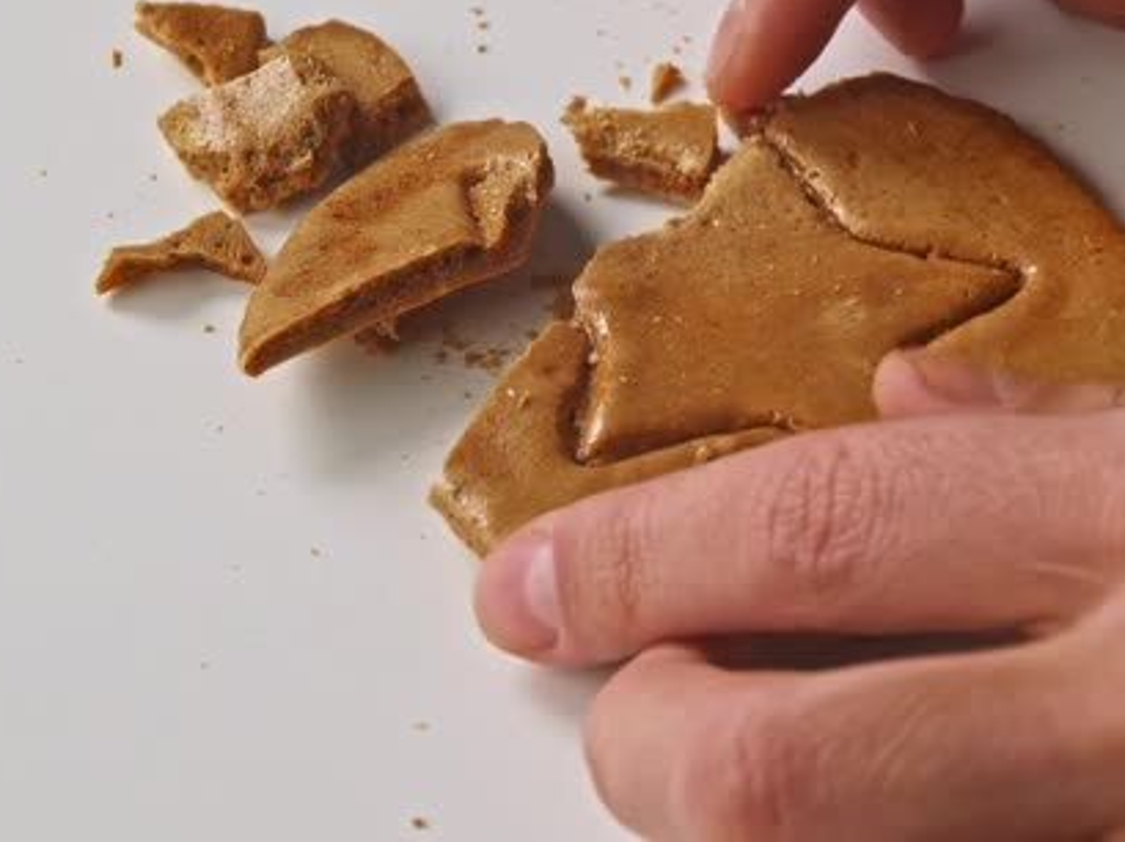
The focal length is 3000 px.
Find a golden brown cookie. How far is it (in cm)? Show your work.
Pixel: (812, 301)
Edges: (433, 493), (1093, 202)
Span in pixels = sqrt((1093 - 433)^2 + (493 - 202)^2) = 721 px
Actual span: about 8.0 cm
Distance = focal length * actual span / span in pixels = 3000 * 8.0 / 721 = 33.3 cm
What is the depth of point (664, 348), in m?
0.329
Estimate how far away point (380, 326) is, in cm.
33.8
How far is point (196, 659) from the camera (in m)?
0.317
